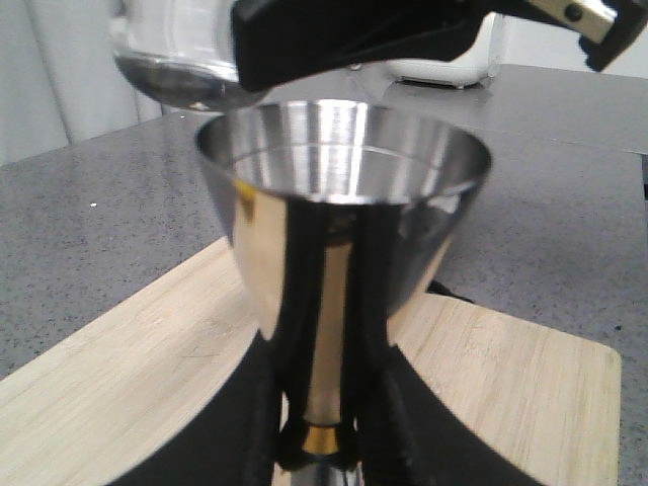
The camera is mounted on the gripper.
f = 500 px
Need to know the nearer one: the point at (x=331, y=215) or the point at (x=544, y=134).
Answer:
point at (x=331, y=215)
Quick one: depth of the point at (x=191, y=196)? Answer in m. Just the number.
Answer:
0.494
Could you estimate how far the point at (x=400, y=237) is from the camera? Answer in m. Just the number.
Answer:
0.065
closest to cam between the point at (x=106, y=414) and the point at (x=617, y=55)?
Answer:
point at (x=617, y=55)
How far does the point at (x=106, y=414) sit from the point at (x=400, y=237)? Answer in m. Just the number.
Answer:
0.227
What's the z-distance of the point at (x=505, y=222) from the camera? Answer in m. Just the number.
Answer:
0.468
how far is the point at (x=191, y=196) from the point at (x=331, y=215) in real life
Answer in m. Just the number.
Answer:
0.454
